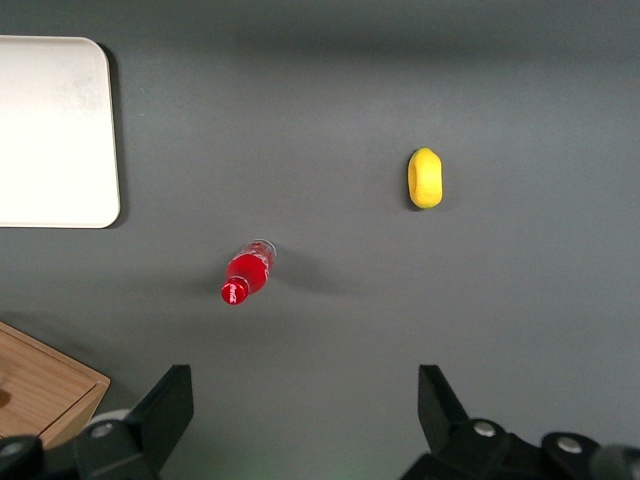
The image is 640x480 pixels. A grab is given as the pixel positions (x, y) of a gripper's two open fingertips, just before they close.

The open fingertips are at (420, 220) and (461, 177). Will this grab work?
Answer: No

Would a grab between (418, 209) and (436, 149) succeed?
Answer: Yes

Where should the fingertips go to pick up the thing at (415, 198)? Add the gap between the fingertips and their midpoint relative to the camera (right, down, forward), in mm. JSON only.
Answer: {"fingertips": [[402, 177], [443, 177]], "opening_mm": 61, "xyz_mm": [146, -93, 570]}

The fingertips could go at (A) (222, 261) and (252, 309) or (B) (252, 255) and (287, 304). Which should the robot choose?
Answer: A

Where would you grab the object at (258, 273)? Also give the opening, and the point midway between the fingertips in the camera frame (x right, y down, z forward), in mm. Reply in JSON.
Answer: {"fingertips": [[223, 268], [260, 292]], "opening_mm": 50, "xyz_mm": [-95, 47, 446]}

